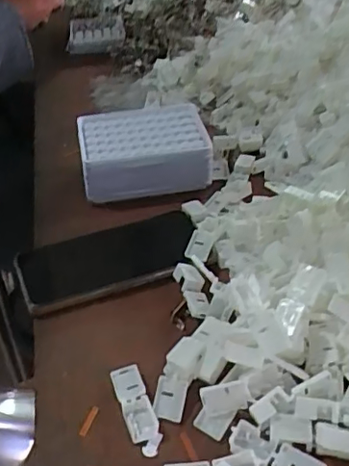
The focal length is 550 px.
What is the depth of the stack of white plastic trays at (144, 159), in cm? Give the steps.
Edge pixels: (80, 161), (212, 143)
Real size ≈ 14.2 cm
Apparent size = √((212 − 80)² + (161 − 143)²) = 133 px
Depth = focal length × real size / apparent size = 550 × 14.2 / 133 = 58.7 cm
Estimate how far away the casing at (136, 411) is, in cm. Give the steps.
Edge pixels: (120, 367), (155, 456)
Real size ≈ 6.4 cm
Apparent size = √((155 − 120)² + (456 − 367)²) = 96 px
Depth = focal length × real size / apparent size = 550 × 6.4 / 96 = 36.7 cm
